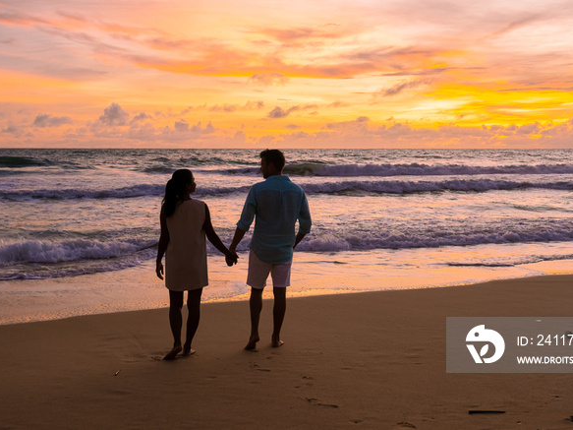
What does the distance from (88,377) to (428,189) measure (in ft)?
82.7

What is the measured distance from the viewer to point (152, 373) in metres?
4.19

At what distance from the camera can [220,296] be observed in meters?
7.11

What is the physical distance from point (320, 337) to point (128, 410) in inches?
89.9

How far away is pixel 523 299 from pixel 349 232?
6014 mm

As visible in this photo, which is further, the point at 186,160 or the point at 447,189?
the point at 186,160

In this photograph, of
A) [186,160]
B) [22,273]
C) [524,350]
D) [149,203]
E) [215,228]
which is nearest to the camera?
[524,350]

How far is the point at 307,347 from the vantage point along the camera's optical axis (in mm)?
4889

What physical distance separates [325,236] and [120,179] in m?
20.4

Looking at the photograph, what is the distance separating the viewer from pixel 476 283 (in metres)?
7.96

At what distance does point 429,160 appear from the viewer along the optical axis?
184 feet

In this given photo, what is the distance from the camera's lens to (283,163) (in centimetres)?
484

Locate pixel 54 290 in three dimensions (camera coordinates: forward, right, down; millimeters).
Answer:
(7482, -3326, 1086)

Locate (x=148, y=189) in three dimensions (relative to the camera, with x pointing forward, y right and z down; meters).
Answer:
(24.01, -6.34, -1.18)

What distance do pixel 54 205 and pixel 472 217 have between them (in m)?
13.8

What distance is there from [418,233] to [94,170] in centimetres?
2853

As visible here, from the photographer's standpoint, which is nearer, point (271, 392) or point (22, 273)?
point (271, 392)

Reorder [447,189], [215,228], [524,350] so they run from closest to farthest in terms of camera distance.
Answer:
1. [524,350]
2. [215,228]
3. [447,189]

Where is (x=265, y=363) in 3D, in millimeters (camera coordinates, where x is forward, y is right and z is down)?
(4412, -175, 1260)

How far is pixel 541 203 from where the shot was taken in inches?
812

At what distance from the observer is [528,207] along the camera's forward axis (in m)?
18.9

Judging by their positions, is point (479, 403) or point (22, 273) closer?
point (479, 403)

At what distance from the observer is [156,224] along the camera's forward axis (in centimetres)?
1363
